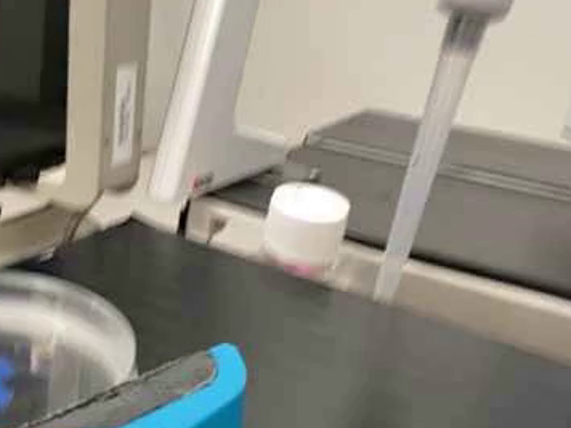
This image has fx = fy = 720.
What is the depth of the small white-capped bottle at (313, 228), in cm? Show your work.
Physical size ≈ 3.9 cm
Edge pixels: (266, 213), (342, 238)
Size in the image = √((342 - 266)² + (238 - 213)²) = 80 px
Distance from the camera = focal length × physical size / size in the image = 720 × 3.9 / 80 = 35.1 cm
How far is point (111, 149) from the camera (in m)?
0.379
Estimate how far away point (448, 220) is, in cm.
48.2
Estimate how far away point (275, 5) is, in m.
1.158
